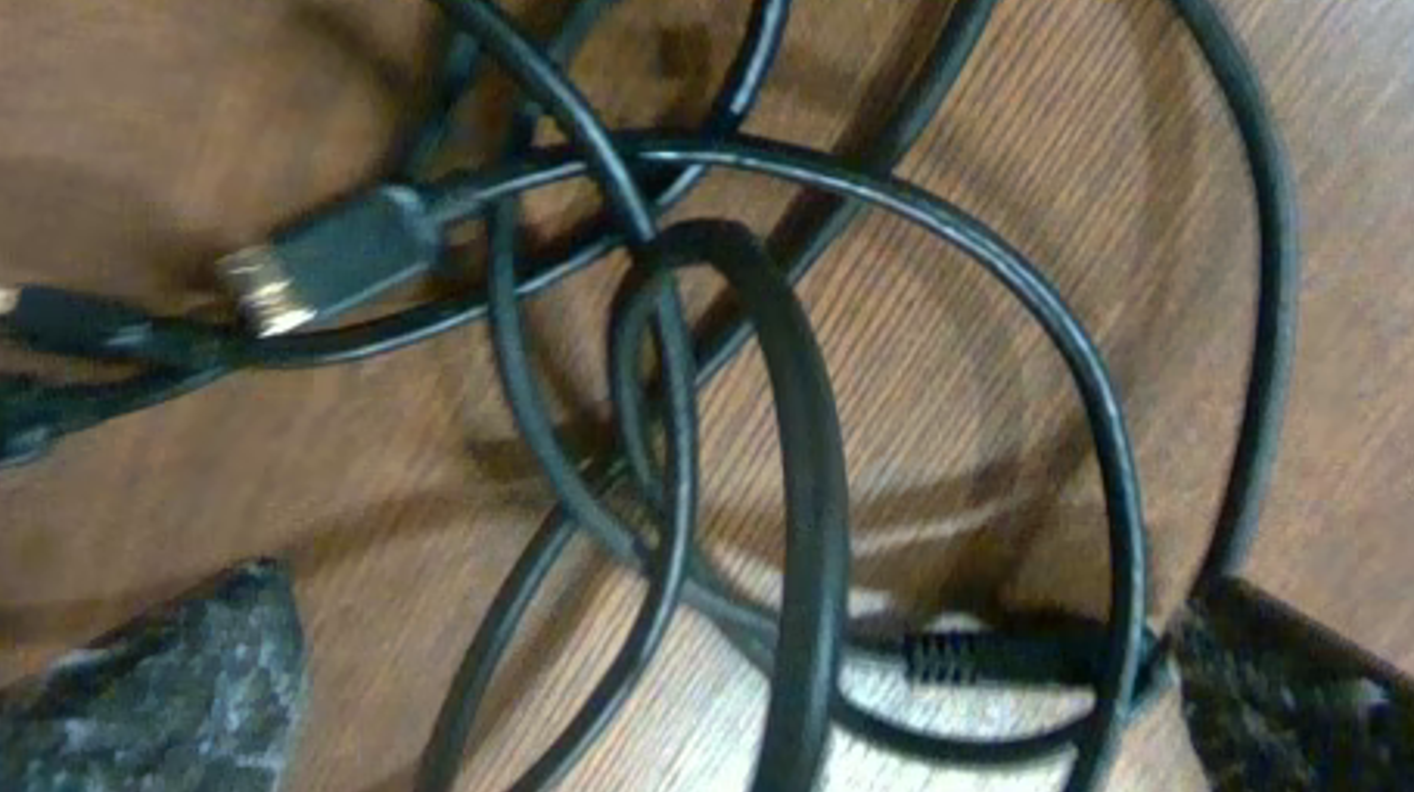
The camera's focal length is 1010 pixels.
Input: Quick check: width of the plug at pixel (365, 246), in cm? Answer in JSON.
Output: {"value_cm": 1.4}
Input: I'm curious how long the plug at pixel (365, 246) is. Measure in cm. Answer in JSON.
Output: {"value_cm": 3.0}
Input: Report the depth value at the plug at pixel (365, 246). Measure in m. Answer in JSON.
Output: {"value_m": 0.143}
